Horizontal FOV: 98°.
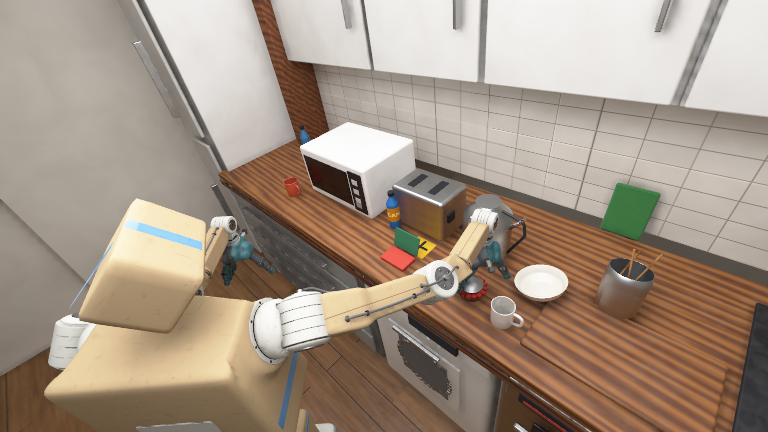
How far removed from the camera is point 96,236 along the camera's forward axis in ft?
8.094

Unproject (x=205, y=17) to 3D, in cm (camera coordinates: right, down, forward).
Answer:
(-107.6, -119.6, 200.7)

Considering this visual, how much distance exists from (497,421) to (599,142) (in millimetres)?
1215

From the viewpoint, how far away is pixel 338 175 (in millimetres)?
1732

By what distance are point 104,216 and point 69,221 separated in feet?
0.627

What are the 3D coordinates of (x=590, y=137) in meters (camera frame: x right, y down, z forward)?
(0.844, -0.321, 1.362)

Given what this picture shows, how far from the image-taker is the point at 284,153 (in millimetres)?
2548

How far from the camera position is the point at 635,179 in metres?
1.327

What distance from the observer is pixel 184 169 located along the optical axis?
2735 millimetres

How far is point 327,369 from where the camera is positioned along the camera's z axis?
2096 mm

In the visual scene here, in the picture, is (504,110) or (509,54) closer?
(509,54)

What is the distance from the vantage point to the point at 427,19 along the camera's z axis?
4.557 feet

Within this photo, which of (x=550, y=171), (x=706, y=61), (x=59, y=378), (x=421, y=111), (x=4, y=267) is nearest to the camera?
(x=59, y=378)

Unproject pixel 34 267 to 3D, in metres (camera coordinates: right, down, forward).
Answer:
(-2.439, 0.359, 2.324)

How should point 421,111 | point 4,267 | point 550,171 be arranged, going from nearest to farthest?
point 550,171 < point 421,111 < point 4,267

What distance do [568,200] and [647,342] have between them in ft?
2.342

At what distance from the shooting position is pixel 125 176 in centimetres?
246.5

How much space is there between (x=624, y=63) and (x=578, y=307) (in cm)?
79.9

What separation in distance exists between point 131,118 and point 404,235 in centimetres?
222.8

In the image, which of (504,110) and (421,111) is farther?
(421,111)

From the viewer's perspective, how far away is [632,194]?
4.392 feet

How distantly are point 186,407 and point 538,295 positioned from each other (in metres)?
1.121
